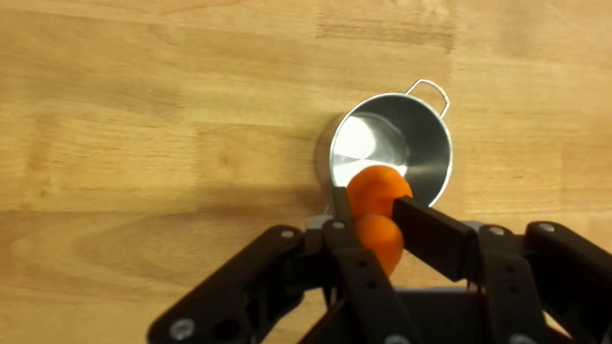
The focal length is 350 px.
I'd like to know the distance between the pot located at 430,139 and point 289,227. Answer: about 20.3 cm
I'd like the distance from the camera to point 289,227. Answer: about 12.3 cm
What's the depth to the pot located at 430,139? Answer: about 28.8 cm
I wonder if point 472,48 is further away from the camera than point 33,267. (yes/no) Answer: yes
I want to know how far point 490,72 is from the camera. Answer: about 34.1 cm
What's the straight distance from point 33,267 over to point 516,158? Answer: about 44.0 cm
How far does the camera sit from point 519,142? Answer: about 35.1 cm
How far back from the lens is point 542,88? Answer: about 35.2 cm
